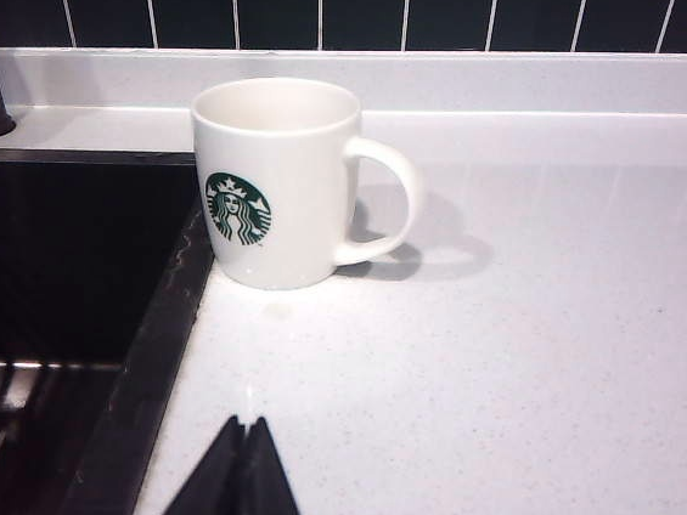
[request] What would you say the width of the white ceramic mug is?
[reply] 10.6 cm.
[request] Need depth of the white speckled worktop from the camera.
[reply] 26.4 cm.
[request] Of the two, the black rectangular sink and the white ceramic mug, which is closest to the camera?
[reply] The white ceramic mug.
[request] how far the black rectangular sink at column 43, row 250 from the white speckled worktop at column 493, row 335
[reply] 36.7 cm.
